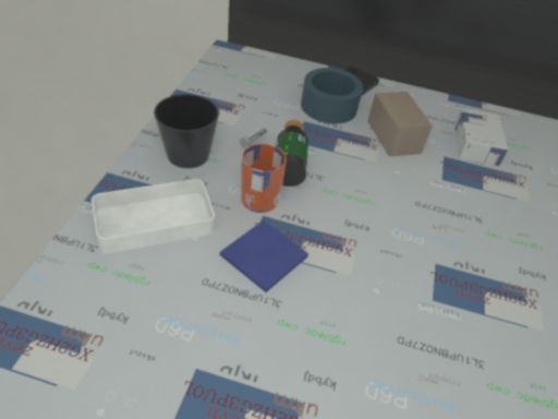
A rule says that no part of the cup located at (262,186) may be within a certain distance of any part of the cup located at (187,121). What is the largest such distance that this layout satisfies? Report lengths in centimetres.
6.6
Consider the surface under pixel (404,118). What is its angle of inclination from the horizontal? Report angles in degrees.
0
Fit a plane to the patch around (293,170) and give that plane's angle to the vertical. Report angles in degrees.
0
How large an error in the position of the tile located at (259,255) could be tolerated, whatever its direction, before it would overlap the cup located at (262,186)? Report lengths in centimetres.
2.0
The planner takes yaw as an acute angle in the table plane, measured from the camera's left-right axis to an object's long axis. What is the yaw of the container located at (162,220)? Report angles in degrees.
19
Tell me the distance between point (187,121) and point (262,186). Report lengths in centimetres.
18.8
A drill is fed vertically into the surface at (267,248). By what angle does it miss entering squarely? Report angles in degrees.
0
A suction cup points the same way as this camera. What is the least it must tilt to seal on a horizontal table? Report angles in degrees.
45
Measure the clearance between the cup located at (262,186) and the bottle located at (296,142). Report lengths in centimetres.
0.9
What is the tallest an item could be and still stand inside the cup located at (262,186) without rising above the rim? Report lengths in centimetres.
7.4
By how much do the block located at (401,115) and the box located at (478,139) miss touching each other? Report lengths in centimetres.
6.1
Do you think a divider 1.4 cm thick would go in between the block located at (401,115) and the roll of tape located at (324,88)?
Yes.
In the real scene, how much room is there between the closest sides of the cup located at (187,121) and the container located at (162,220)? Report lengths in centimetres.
4.8
